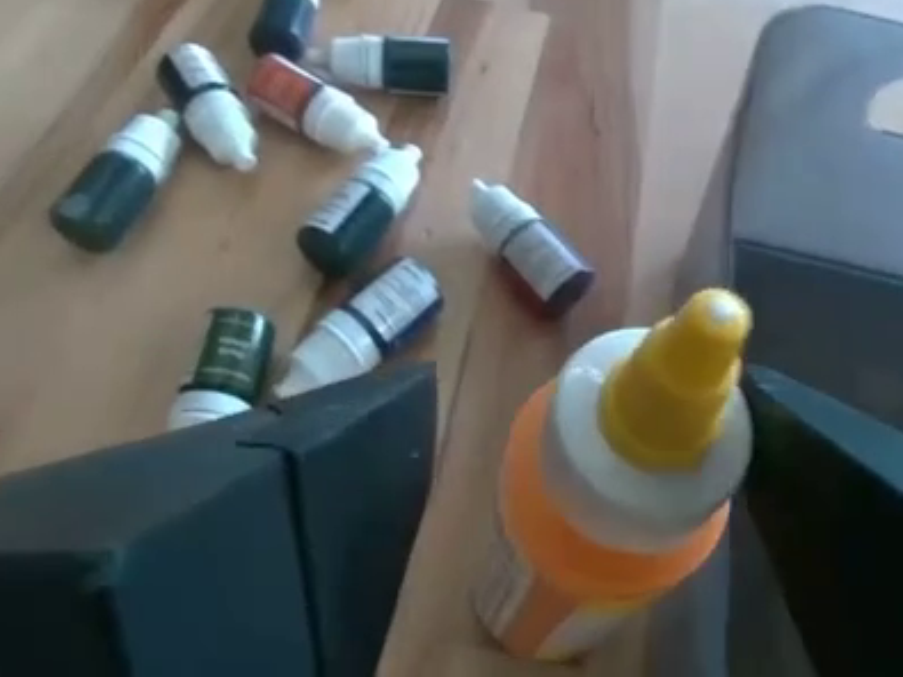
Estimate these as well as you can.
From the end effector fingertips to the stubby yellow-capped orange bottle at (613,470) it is 22 millimeters.
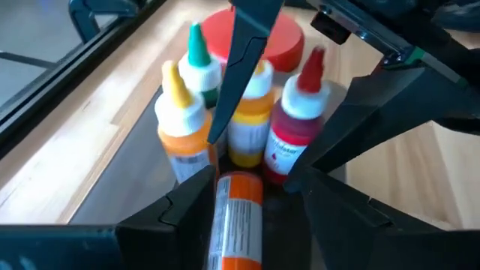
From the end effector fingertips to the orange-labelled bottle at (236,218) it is 60 millimeters.
